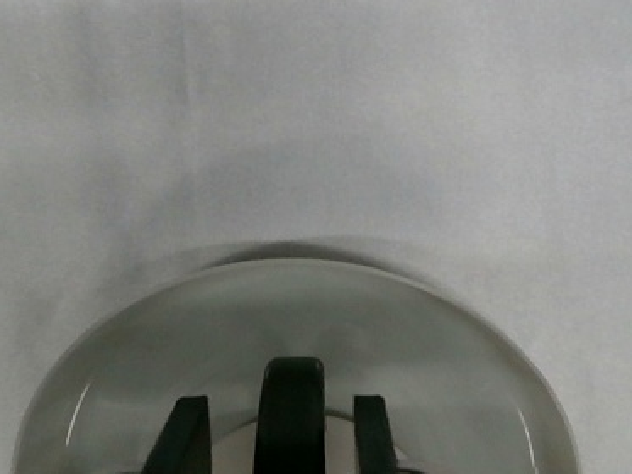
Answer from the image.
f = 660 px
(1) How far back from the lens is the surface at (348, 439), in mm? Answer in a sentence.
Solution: Measured from the camera, the surface at (348, 439) is 202 millimetres away.
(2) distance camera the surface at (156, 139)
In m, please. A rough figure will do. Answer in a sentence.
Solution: Looking through the camera, the surface at (156, 139) is about 0.19 metres away.
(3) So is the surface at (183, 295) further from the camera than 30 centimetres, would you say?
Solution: No
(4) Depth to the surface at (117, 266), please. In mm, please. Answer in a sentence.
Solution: From the lens, the surface at (117, 266) is about 206 millimetres away.
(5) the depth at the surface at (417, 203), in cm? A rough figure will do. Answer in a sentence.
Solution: From the viewpoint of this photo, the surface at (417, 203) is 20 centimetres away.
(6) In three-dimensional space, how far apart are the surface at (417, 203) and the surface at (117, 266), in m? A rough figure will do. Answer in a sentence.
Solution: A string stretched from the surface at (417, 203) to the surface at (117, 266) would measure 0.09 metres.
